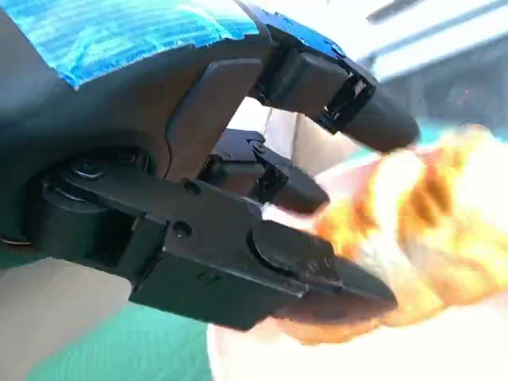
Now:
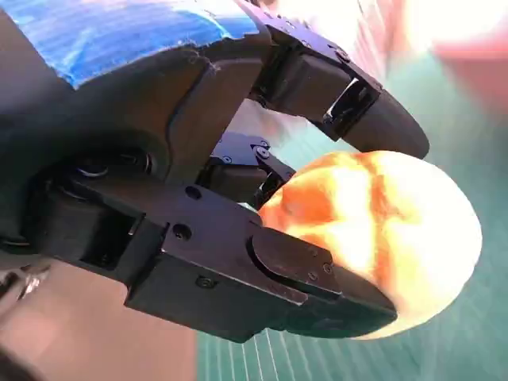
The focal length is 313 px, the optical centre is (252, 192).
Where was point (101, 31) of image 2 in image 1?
moved
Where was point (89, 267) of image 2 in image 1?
on the gripper
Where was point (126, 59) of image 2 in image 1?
moved
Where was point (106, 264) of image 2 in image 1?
on the gripper
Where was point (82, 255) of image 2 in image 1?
on the gripper
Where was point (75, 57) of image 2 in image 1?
moved
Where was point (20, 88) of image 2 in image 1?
moved
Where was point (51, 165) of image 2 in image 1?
on the gripper
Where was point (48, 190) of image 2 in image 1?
on the gripper
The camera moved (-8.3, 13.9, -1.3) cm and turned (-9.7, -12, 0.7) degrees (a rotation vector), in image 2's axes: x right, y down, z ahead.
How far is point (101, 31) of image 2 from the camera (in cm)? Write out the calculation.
In image 1: it moved, so can't triangulate
Estimated depth ≈ 5.3 cm
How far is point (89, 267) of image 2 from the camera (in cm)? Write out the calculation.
In image 1: it moves with the camera, so can't triangulate
Estimated depth ≈ 6.6 cm
